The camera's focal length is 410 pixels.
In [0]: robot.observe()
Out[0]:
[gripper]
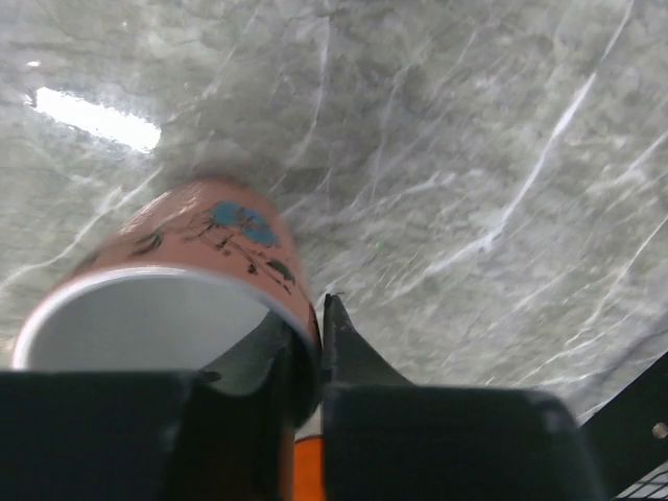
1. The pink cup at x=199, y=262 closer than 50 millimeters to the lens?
No.
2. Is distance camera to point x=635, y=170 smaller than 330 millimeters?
Yes.
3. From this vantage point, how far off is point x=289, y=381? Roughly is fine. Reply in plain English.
Looks like 72 millimeters.
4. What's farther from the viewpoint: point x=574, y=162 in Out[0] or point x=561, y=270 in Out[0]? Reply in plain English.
That would be point x=561, y=270 in Out[0].
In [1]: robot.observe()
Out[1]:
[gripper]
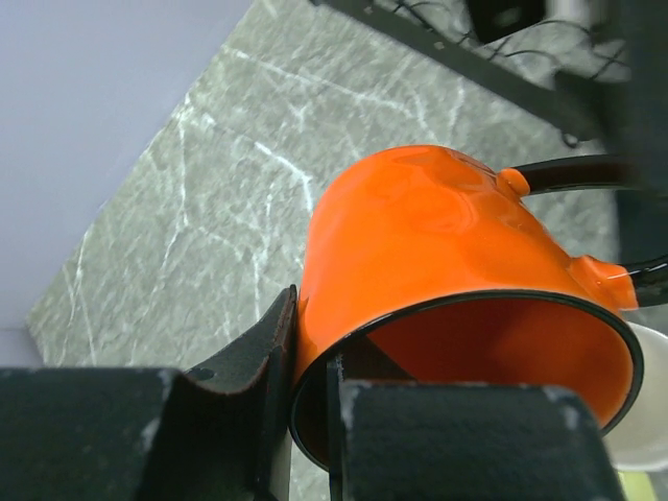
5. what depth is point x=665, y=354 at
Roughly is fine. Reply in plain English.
It's about 229 millimeters away.
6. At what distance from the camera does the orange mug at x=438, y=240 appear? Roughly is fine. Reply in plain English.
The orange mug at x=438, y=240 sits about 93 millimeters away.
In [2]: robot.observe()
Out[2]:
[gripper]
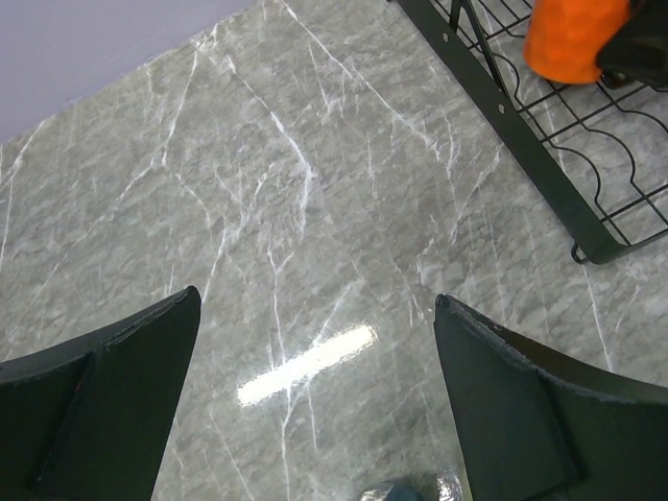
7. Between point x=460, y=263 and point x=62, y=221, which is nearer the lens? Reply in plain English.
The nearer one is point x=460, y=263.
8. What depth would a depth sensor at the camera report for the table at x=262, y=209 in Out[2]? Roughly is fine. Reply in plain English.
It's roughly 441 millimeters from the lens.
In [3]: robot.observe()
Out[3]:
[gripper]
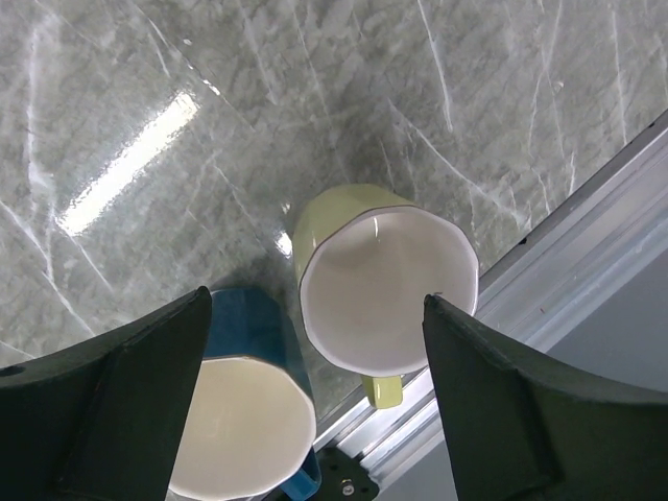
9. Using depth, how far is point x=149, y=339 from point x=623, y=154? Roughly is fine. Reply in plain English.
Looks like 348 millimeters.
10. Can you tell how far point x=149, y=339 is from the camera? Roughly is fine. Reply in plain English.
Point x=149, y=339 sits about 101 millimeters away.
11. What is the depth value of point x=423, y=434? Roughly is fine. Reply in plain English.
I'd say 355 millimeters.
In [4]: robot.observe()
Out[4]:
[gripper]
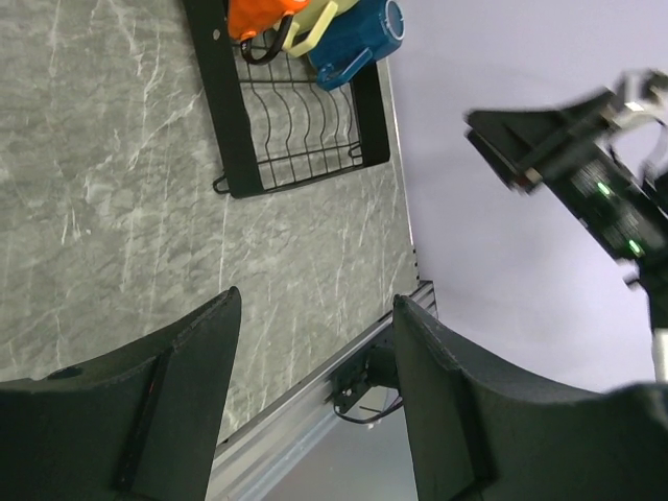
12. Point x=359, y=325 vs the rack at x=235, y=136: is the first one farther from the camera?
Yes.
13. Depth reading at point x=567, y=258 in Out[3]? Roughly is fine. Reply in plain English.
Maybe 323 millimeters.
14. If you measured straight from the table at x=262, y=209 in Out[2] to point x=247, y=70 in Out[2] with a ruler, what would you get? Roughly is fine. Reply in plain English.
Around 186 millimeters.
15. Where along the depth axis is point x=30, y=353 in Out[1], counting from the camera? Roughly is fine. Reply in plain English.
Somewhere near 632 millimeters.
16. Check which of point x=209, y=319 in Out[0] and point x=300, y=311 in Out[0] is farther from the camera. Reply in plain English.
The more distant is point x=209, y=319 in Out[0].
